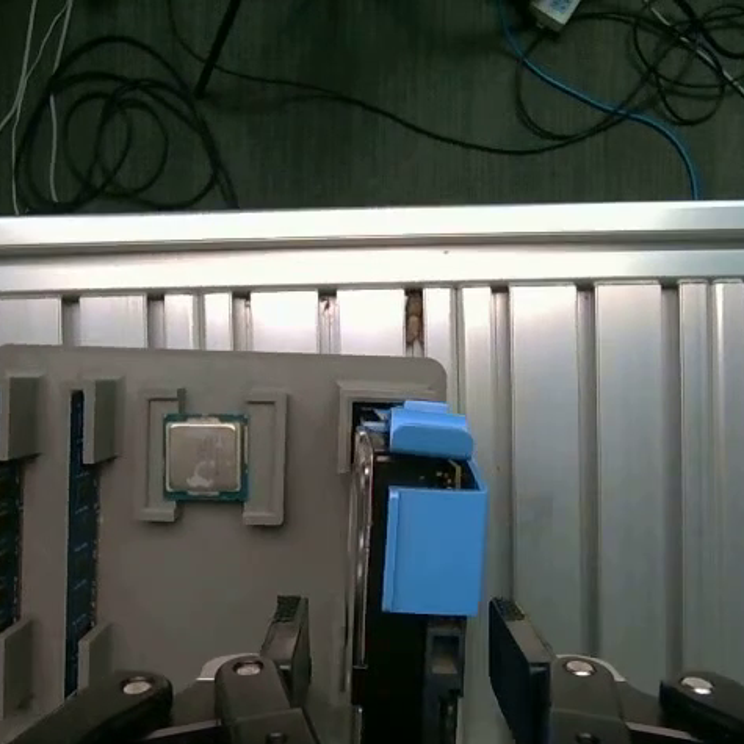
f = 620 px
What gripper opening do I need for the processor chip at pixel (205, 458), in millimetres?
36 millimetres
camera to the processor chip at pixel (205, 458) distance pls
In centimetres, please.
26.8 centimetres
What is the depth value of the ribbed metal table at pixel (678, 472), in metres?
0.290 metres
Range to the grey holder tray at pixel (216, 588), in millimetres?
280 millimetres
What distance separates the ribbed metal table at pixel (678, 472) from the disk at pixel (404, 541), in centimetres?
21.5 centimetres
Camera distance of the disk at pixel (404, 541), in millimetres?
126 millimetres
